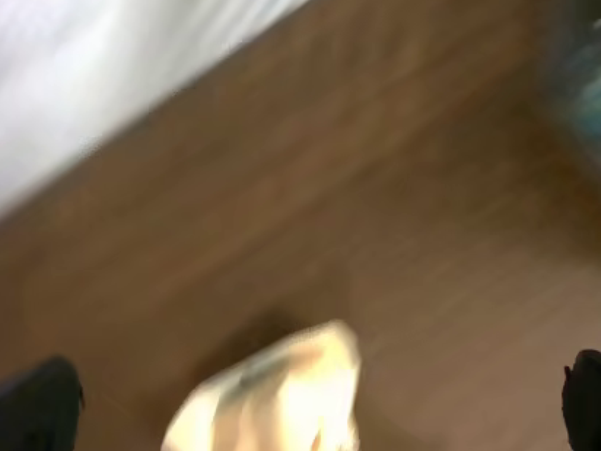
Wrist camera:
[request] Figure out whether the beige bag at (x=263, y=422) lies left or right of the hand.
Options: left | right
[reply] left
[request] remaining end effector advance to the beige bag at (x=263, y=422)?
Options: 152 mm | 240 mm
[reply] 152 mm
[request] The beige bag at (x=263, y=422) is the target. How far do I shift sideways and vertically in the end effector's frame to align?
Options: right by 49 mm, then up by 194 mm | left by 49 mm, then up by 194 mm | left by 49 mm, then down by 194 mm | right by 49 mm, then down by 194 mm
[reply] left by 49 mm, then down by 194 mm
